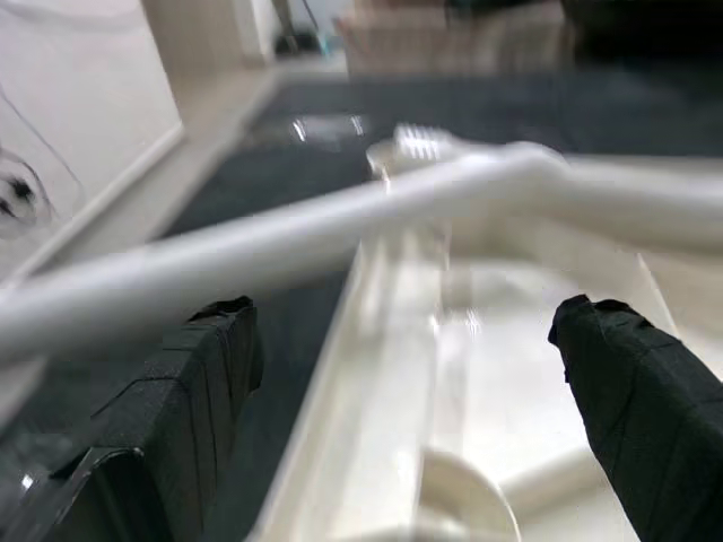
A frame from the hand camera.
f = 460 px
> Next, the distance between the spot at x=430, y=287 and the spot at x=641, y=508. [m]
Best guess: 0.217m.
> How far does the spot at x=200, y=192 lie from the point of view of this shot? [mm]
That's 449mm.
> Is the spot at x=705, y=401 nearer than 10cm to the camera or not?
Yes
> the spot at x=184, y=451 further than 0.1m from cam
No
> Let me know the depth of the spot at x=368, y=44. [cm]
106.6cm.
